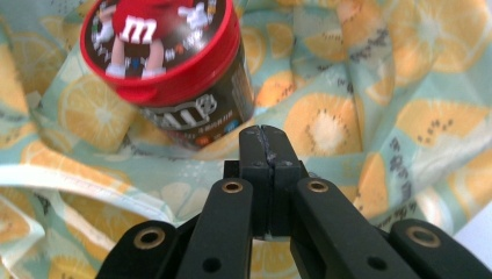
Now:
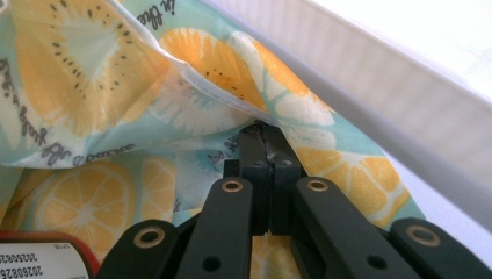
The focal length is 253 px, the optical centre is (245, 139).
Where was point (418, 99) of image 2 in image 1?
out of view
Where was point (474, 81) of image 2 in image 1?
out of view
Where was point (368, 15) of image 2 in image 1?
out of view
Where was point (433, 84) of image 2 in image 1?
out of view
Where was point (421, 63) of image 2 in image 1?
out of view
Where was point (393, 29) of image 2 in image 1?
out of view
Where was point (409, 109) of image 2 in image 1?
out of view
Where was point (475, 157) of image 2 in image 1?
out of view
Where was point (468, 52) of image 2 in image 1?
out of view
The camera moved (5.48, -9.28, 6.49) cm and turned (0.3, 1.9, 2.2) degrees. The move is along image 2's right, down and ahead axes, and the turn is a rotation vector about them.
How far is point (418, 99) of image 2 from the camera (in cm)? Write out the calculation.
In image 1: out of view, so can't triangulate
Depth by eye ≈ 8.8 cm
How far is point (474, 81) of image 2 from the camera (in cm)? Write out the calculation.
In image 1: out of view, so can't triangulate
Depth by eye ≈ 11.1 cm
